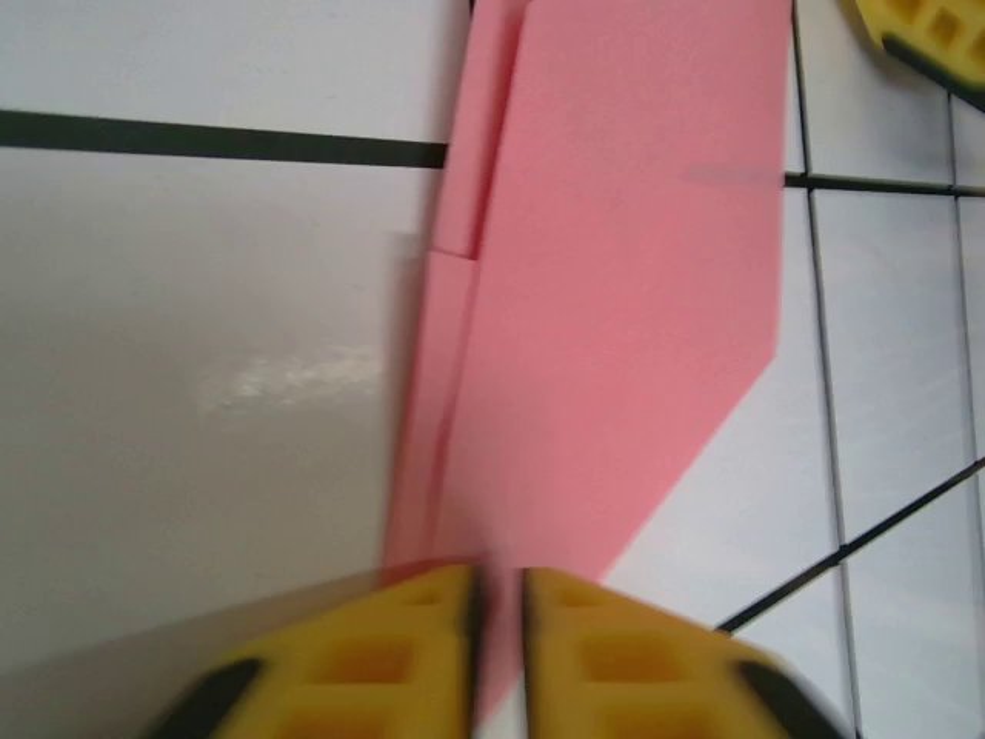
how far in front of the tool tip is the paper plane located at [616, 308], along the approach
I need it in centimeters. 4.0 cm
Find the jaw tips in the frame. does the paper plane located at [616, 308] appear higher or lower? higher
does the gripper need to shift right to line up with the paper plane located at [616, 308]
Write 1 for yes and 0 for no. 1
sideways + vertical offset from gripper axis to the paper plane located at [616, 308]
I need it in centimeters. 2.2 cm to the right, 3.2 cm up
